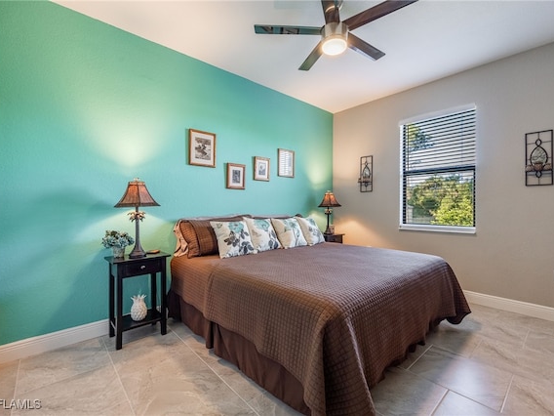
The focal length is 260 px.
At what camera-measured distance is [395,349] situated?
1.58 metres

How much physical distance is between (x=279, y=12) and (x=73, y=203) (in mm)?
2303

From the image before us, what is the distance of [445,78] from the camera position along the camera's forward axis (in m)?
3.17

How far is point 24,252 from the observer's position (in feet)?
6.70

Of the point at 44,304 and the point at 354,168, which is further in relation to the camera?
the point at 354,168

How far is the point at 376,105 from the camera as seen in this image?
385cm

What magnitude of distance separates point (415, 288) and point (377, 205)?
2.19 m

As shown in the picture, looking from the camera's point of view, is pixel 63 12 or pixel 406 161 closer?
pixel 63 12

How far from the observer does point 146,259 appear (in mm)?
2235

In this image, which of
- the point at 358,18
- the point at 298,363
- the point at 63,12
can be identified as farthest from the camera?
the point at 63,12

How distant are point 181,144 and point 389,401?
2.76 metres

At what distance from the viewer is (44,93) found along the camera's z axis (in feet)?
6.92

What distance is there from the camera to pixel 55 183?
2.16 metres

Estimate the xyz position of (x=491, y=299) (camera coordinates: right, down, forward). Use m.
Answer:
(2.36, 1.00, 2.83)

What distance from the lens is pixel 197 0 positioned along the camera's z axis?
2.07 metres

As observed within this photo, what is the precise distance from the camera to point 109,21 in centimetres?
237

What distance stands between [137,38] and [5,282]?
2291 millimetres

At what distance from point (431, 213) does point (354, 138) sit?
1611 mm

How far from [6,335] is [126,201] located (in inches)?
48.3

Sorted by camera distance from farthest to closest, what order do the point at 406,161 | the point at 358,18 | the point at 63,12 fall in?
the point at 406,161, the point at 63,12, the point at 358,18

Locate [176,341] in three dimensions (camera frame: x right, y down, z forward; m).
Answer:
(-0.83, 1.11, 2.23)

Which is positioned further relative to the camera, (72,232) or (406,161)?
(406,161)

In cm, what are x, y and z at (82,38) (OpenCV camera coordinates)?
(-162, -141, 227)
